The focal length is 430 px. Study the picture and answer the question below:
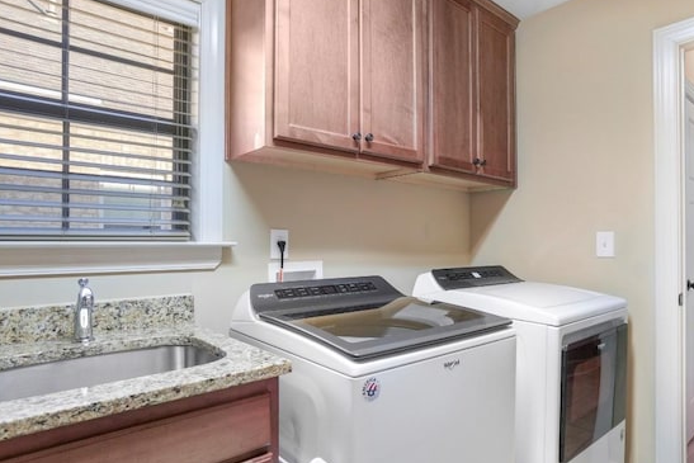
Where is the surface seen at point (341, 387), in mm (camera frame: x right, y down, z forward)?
(-11, 371, 1025)

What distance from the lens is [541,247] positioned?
2.32 meters

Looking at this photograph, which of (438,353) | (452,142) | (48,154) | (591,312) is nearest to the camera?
(438,353)

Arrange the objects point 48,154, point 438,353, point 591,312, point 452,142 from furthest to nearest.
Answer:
point 452,142 → point 591,312 → point 48,154 → point 438,353

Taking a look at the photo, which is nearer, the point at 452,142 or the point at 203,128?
the point at 203,128

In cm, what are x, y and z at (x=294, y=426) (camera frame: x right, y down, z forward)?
(-14, 54, 120)

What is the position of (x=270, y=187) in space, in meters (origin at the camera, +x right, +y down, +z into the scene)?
(-0.31, -0.18, 1.77)

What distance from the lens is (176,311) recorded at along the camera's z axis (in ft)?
4.92

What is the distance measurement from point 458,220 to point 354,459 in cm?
181

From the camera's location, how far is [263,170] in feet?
5.77

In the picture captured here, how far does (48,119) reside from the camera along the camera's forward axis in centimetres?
137

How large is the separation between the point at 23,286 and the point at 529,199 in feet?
7.36

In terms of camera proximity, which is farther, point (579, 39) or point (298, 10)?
point (579, 39)

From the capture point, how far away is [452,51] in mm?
2002

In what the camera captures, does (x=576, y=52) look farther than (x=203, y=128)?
Yes

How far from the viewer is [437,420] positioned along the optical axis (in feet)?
3.78

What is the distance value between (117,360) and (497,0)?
233 cm

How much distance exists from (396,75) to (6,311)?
151 cm

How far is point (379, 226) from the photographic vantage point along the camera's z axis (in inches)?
85.0

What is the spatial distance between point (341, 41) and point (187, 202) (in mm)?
816

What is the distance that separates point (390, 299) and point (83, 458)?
1135mm

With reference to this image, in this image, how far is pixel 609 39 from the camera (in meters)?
2.08

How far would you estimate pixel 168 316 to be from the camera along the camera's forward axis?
1.48 metres
